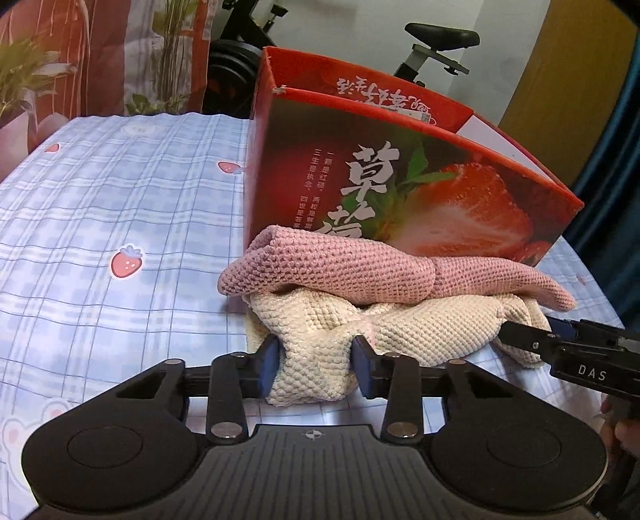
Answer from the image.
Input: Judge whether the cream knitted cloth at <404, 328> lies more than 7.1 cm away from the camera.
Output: yes
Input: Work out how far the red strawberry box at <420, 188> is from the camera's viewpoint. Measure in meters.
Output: about 0.170 m
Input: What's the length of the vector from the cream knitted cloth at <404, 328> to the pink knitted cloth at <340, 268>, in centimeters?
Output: about 5.2 cm
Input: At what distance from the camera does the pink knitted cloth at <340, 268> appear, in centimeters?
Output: about 16.3 cm
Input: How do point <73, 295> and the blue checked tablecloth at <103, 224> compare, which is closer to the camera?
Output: point <73, 295>
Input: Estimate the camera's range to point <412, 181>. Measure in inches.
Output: about 6.5 in
